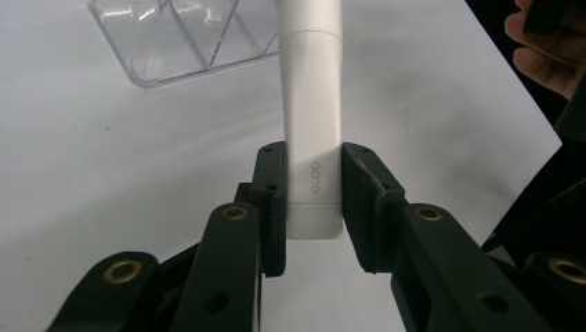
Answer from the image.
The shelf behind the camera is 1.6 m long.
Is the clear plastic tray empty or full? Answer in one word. Empty
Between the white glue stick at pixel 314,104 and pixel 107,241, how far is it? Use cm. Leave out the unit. 10.5
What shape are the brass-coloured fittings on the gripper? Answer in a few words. Round rings
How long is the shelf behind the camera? The shelf behind the camera is 1.6 m long.
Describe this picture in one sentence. A black two-fingered gripper holds a white tube marked GLOO above a white surface, with a clear plastic tray behind it and part of a hand at the upper right.
